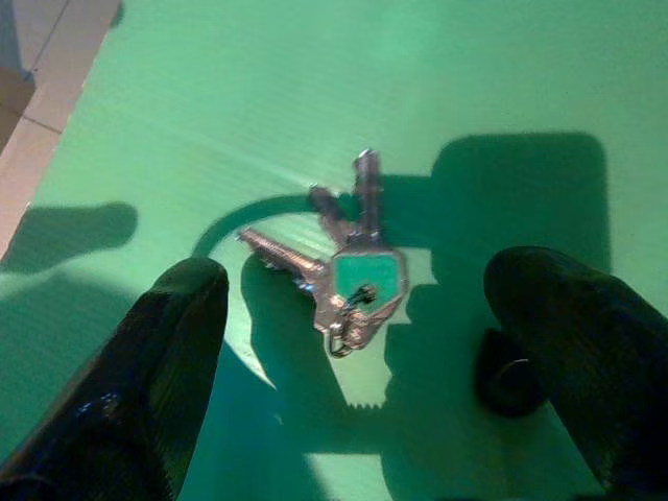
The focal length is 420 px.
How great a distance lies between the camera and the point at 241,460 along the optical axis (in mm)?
108

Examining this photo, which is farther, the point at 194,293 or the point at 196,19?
the point at 196,19

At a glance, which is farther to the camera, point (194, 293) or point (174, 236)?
point (174, 236)

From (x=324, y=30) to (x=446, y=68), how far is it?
0.129 ft

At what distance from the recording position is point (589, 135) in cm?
12.3

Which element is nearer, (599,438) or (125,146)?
(599,438)

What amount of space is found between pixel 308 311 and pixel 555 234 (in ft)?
0.237

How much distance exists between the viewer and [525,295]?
0.084m

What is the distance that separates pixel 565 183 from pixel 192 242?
4.27 inches

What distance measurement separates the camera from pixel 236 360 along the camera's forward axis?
114 millimetres

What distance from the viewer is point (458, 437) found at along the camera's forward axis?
0.107 meters

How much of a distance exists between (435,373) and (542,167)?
0.219ft

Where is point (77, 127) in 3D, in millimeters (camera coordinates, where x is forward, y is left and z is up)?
(128, 79, 36)

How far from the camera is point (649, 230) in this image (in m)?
0.117

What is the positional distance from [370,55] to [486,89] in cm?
3.7

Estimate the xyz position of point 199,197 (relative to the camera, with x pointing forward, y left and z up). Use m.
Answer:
(0.123, 0.039, 0.014)

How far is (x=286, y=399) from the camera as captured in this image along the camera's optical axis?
4.39 inches

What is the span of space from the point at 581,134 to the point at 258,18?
10.4 cm

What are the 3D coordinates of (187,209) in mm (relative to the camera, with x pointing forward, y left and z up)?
(123, 43, 11)

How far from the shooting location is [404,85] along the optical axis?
0.418ft

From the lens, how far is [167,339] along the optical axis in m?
0.066
